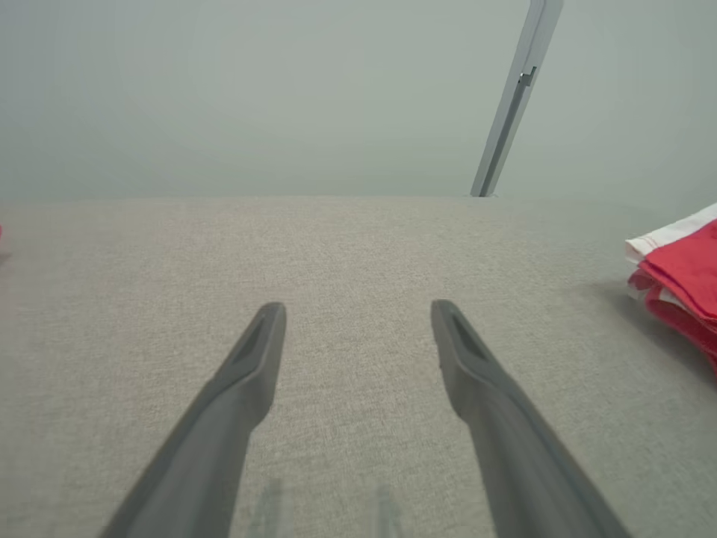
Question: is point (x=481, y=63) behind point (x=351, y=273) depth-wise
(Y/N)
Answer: Y.

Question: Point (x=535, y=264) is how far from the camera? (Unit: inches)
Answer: About 12.9 in.

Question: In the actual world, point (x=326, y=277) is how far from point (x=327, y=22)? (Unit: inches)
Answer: About 19.8 in.

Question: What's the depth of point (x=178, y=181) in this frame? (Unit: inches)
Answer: About 26.1 in.

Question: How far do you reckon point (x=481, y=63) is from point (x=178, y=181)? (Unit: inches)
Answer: About 23.2 in.

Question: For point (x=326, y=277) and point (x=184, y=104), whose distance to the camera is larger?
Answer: Point (x=184, y=104).

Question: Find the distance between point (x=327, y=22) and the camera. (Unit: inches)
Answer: About 23.0 in.

